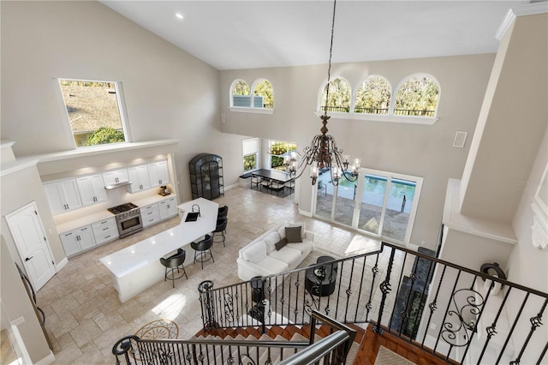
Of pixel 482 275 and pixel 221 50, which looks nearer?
pixel 482 275

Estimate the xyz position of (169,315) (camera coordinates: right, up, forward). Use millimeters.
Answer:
(-2198, -2790, 5117)

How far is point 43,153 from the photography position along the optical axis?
6.29 metres

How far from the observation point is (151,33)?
25.7 ft

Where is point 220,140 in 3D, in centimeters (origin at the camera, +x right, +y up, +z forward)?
(-243, 189, 1109)

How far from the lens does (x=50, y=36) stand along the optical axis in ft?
19.6

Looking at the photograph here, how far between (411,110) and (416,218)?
303 cm

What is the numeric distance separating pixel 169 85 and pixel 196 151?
8.75ft

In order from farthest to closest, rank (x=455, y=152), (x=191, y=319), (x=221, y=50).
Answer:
(x=221, y=50), (x=455, y=152), (x=191, y=319)

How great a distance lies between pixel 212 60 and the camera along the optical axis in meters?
9.27

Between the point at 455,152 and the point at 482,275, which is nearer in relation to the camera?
the point at 482,275

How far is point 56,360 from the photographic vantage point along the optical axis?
167 inches

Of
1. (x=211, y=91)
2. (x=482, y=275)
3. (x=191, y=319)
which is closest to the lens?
(x=482, y=275)

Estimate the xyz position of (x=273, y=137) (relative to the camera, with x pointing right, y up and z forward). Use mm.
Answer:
(-16, 1714, 9312)

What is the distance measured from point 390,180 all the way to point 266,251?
4136mm

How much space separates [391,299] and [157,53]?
985 centimetres

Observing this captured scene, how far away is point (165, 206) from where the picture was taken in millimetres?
8758

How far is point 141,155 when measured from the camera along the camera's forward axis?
790cm

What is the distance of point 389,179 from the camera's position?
7.14 meters

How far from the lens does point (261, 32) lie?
6.32 meters

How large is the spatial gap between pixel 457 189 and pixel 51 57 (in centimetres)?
988

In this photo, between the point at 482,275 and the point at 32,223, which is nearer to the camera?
the point at 482,275

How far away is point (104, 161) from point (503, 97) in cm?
886
